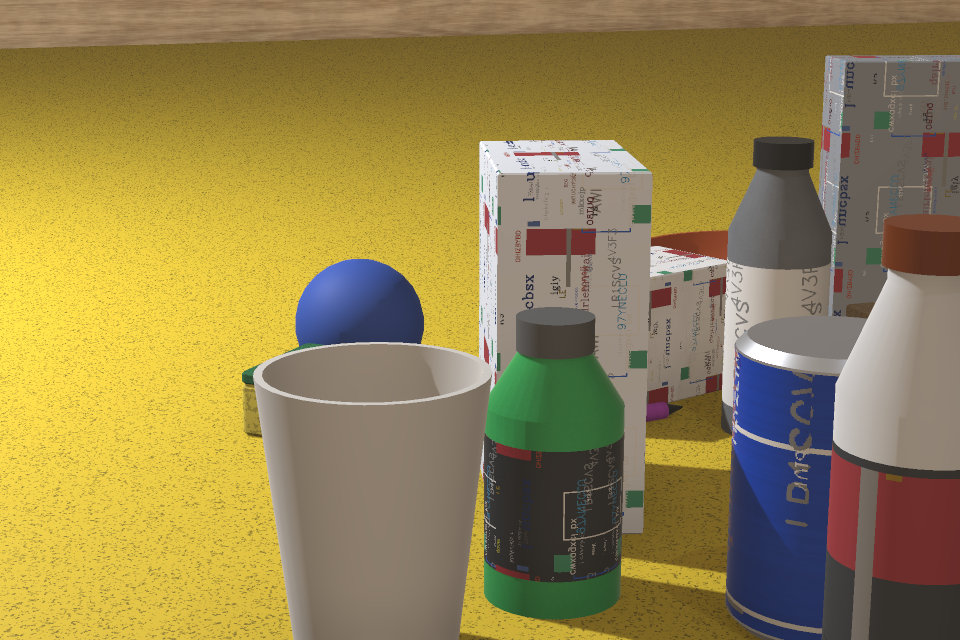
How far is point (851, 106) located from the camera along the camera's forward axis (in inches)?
37.14

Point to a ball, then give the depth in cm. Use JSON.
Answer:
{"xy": [359, 306], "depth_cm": 90.5}

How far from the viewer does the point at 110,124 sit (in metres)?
2.136

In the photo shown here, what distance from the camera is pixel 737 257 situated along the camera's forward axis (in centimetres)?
83.7

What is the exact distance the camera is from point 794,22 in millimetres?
4115

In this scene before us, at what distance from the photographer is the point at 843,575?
0.512 m

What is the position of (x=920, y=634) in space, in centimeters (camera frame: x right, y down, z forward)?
(13.2, 9.4, 50.0)

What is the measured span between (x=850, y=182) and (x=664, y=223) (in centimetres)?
50.2

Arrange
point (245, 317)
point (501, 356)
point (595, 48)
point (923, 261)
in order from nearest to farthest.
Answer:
point (923, 261) < point (501, 356) < point (245, 317) < point (595, 48)

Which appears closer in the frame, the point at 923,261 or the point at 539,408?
the point at 923,261

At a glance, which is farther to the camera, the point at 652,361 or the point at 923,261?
the point at 652,361

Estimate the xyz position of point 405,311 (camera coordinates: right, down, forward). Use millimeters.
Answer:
(-41, -5, 916)

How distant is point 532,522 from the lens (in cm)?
62.5

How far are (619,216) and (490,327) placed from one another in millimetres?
81

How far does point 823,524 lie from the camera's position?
1.927 feet

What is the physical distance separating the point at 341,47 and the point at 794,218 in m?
2.671

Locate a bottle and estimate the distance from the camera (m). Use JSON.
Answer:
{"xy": [553, 473], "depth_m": 0.619}

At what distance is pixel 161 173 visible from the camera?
1.729 metres

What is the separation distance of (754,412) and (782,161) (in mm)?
257
